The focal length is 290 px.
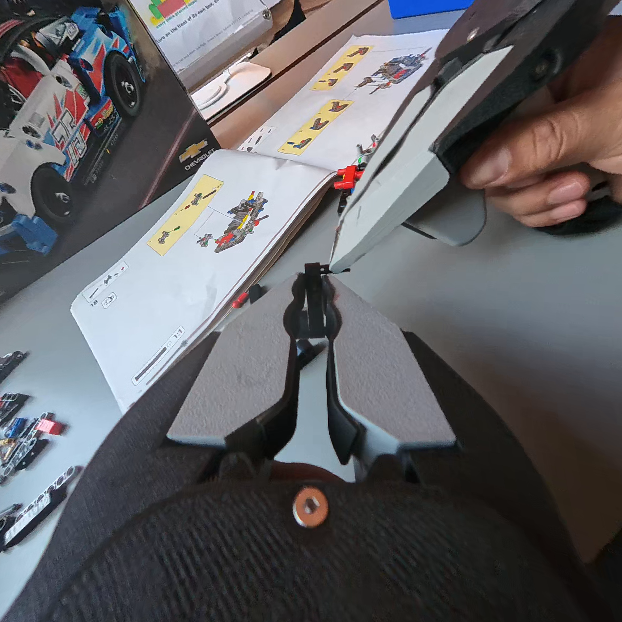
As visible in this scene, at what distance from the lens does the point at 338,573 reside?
44 millimetres

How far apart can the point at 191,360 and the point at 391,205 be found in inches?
3.77

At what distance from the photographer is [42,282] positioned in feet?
1.25

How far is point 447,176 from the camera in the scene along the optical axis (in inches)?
4.36

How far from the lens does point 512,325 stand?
0.16m

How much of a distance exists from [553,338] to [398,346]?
11.2cm

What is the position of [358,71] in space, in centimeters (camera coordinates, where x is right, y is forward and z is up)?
(6.1, 36.7, 30.9)

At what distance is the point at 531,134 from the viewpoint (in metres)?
0.11

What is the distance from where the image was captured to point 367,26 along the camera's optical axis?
0.44 meters

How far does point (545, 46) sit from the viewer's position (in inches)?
3.38

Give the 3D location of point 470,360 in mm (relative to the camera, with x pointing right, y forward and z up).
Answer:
(85, 156, -27)

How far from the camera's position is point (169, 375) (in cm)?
8.0

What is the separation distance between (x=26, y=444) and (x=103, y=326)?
10.5cm

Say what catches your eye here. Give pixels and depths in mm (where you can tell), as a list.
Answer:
- open instruction booklet [192, 257]: 286 mm
- model [350, 177]

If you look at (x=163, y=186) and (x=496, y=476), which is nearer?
(x=496, y=476)

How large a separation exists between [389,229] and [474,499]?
3.99 inches

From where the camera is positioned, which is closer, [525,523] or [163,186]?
[525,523]

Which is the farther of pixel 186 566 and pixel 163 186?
pixel 163 186
